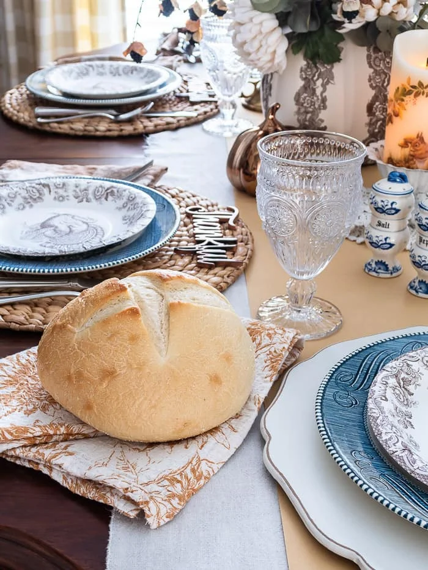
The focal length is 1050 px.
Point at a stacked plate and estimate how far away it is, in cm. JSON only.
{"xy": [103, 82], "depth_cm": 161.8}
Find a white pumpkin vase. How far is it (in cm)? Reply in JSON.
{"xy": [334, 92], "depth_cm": 126.1}
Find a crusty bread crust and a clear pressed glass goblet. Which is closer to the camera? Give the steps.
Crusty bread crust: pixel (149, 358), depth ~ 82.0 cm
Clear pressed glass goblet: pixel (307, 219), depth ~ 94.5 cm
Depths: 82.0 < 94.5
Closer: crusty bread crust
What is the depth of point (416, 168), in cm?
112.8
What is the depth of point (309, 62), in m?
1.25
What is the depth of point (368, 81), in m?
1.26
